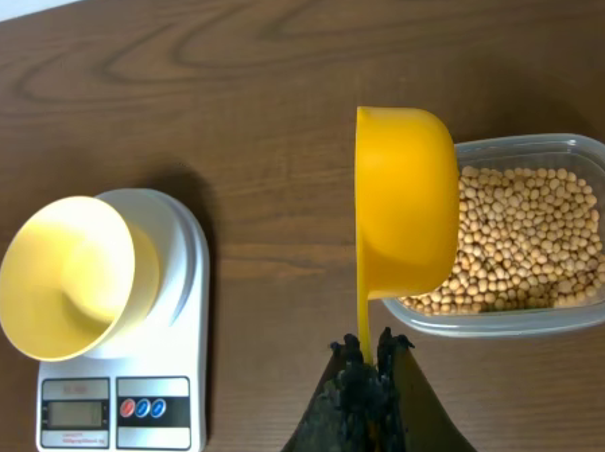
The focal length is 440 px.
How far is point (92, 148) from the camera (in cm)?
44.8
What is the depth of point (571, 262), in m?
0.280
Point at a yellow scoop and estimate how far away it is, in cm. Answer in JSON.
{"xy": [396, 237], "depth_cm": 10.6}
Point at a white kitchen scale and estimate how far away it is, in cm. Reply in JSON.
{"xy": [121, 394], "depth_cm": 34.9}
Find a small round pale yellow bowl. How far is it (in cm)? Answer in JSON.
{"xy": [80, 269], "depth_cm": 35.9}
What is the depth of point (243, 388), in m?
0.349
